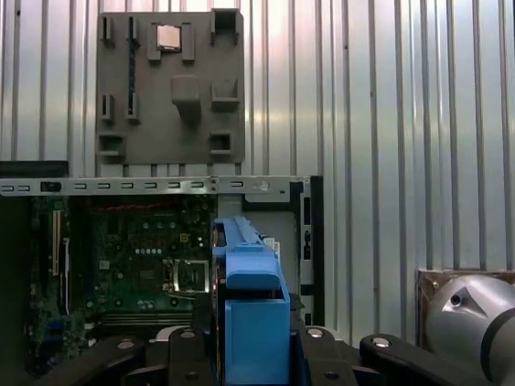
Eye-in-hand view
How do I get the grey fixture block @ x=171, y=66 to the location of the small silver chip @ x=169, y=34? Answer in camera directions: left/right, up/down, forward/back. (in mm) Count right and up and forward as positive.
[-2, 43, -7]
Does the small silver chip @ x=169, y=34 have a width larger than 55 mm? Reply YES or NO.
NO
